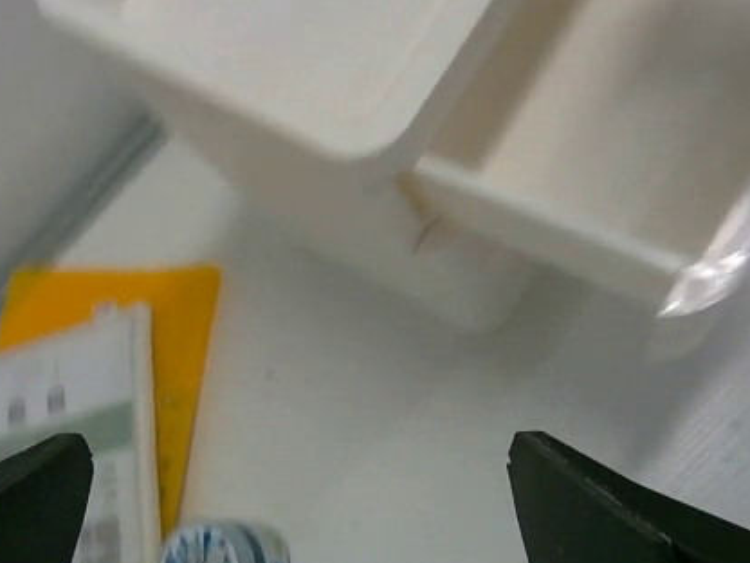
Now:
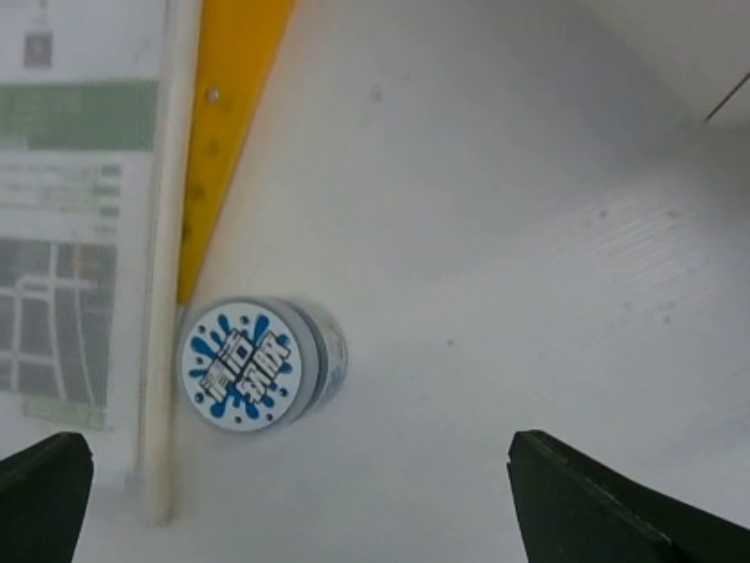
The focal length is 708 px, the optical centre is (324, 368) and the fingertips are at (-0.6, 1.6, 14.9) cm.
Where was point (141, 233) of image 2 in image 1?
[132, 501]
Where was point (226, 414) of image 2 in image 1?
out of view
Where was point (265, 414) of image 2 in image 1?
out of view
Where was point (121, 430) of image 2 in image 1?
out of view
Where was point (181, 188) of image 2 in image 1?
[154, 464]
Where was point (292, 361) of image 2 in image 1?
[231, 556]
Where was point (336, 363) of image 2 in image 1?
[275, 559]
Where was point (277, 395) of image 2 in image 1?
out of view
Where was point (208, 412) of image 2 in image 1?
out of view
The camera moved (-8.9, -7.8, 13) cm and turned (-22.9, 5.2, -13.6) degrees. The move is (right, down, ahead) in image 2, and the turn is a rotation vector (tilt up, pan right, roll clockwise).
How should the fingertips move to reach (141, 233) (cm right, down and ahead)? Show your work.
Match in image 1: (132, 501)
Lens distortion: small
Without the rotation = (132, 501) rotated by (22.9, -5.2, 13.6) degrees = (64, 156)
Disparity in x = 64 − 141 = -77 px
Pixels from centre = 64 − 324 = -260 px
Depth = (focal length × move right − pixels from centre × move ahead) / disparity = (708 × (-8.9) − (-260) × 13) / (-77) = (-6301.2 − (-3380)) / (-77) = -2921.2 / (-77) = 37.9 cm
Right of the camera = (x − centre x) × depth / focal length = (141 − 324) × 37.9 / 708 = -9.8 cm
Down from the camera = (y − centre y) × depth / focal length = (233 − 368) × 37.9 / 708 = -7.2 cm
From the fingertips = (right, down, depth) − fingertips = (-9.8, -7.2, 37.9) − (-0.6, 1.6, 14.9) = (-9.2, -8.8, 23.0) cm
Is that point where the fingertips would close? no
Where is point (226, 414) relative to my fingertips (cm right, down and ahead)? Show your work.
Match in image 1: out of view, so can't triangulate
Estimated depth ≈ 31.9 cm
Right of the camera = (x − centre x) × depth / focal length = (226 − 324) × 31.9 / 708 = -4.4 cm
Down from the camera = (y − centre y) × depth / focal length = (414 − 368) × 31.9 / 708 = 2.1 cm
From the fingertips = (right, down, depth) − fingertips = (-4.4, 2.1, 31.9) − (-0.6, 1.6, 14.9) = (-3.8, 0.5, 17.0) cm
Is that point where the fingertips would close? no
